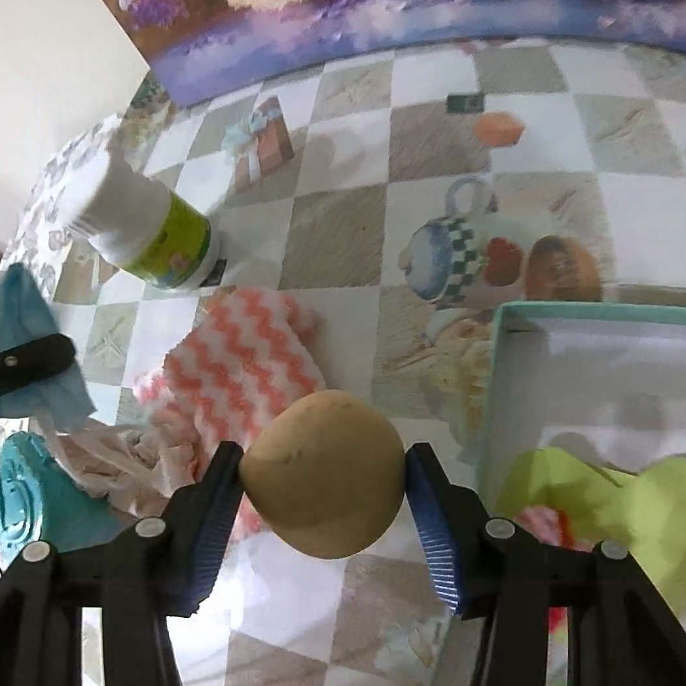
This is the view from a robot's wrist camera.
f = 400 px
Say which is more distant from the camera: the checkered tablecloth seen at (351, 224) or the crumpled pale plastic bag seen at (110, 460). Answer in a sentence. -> Of the checkered tablecloth seen at (351, 224) and the crumpled pale plastic bag seen at (110, 460), the one sitting further away is the checkered tablecloth.
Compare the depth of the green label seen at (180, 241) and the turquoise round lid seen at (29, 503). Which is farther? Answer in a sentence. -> Seen from the camera, of the green label seen at (180, 241) and the turquoise round lid seen at (29, 503) the further one is the green label.
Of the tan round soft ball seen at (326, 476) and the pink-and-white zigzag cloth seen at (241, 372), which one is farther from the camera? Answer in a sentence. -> Checking the pink-and-white zigzag cloth seen at (241, 372) against the tan round soft ball seen at (326, 476), the farther from the camera turns out to be the pink-and-white zigzag cloth.
